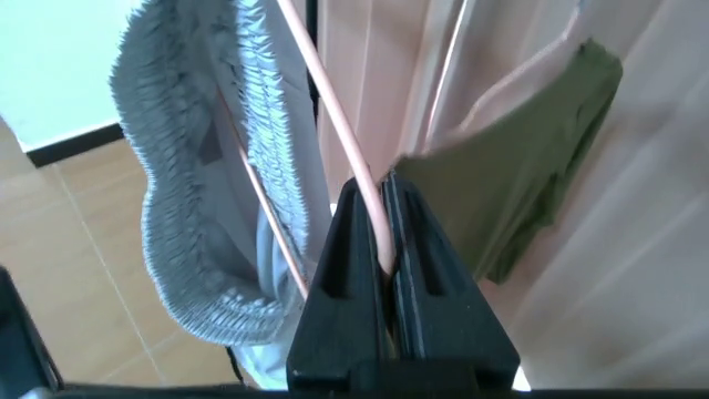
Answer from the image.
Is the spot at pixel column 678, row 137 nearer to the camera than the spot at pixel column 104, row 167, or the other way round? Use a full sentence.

The nearer to the camera, of the spot at pixel column 104, row 167 and the spot at pixel column 678, row 137, is the spot at pixel column 678, row 137.

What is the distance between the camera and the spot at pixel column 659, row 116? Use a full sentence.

The range from the camera to the spot at pixel column 659, row 116 is 49 centimetres.

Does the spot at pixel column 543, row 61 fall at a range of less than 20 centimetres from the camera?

no

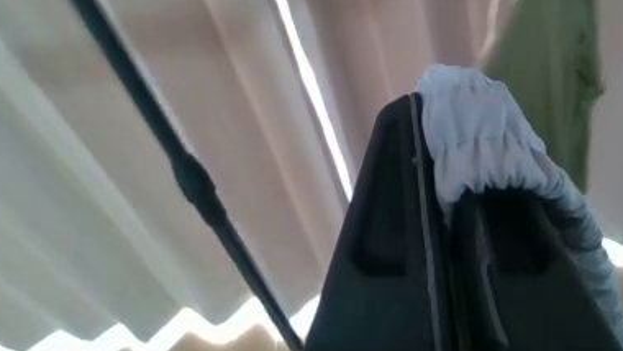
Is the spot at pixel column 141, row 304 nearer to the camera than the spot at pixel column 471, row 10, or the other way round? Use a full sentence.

The nearer to the camera, of the spot at pixel column 471, row 10 and the spot at pixel column 141, row 304, is the spot at pixel column 471, row 10.

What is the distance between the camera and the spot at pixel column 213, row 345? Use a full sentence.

The range from the camera to the spot at pixel column 213, row 345 is 135 centimetres.

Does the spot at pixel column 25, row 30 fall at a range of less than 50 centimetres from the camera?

no

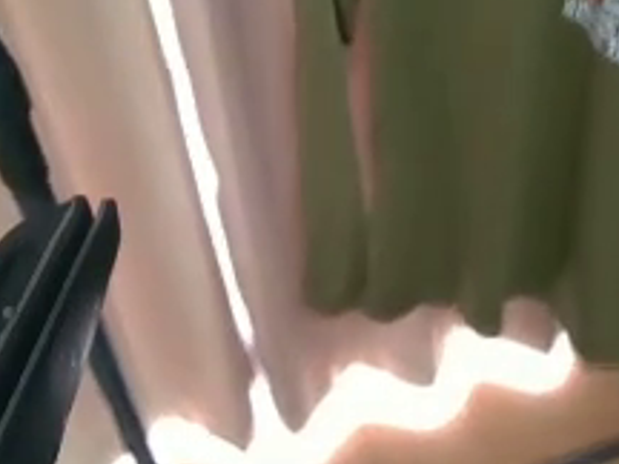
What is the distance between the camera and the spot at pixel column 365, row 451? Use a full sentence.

The range from the camera to the spot at pixel column 365, row 451 is 118 centimetres.

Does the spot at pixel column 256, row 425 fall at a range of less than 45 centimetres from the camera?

no

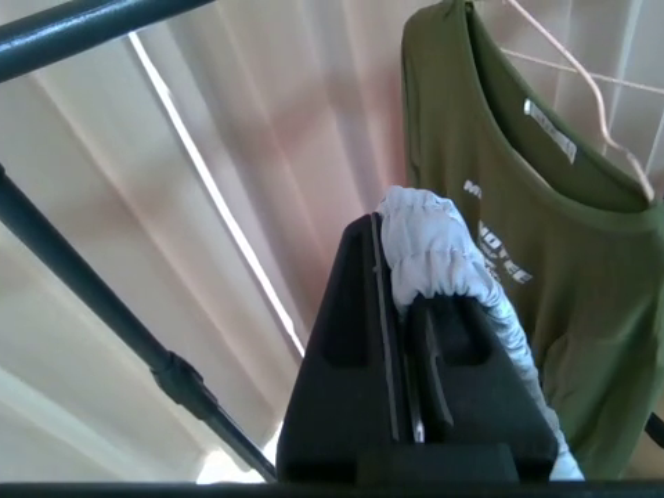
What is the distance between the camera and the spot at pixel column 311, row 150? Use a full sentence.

The range from the camera to the spot at pixel column 311, row 150 is 59 centimetres.

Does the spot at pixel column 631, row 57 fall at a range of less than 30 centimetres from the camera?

no

